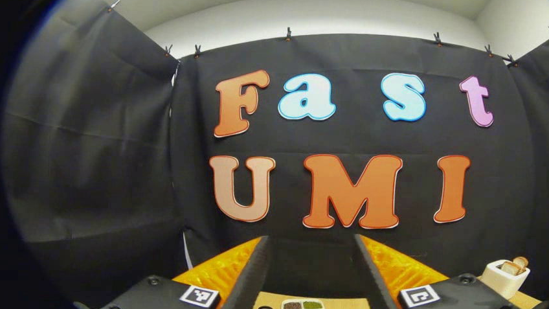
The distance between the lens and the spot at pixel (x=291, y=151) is 79.0 centimeters.
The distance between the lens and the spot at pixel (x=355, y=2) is 118.2 centimeters.
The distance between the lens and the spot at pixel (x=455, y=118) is 51.6 centimeters.
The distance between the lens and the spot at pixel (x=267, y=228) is 81.3 centimeters.
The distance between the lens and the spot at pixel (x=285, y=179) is 78.9 centimeters.
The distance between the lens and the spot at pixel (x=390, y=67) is 66.2 centimeters.
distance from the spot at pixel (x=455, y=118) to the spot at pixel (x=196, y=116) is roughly 121.3 centimeters
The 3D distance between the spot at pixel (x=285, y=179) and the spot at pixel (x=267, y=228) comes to 25.3 centimeters.
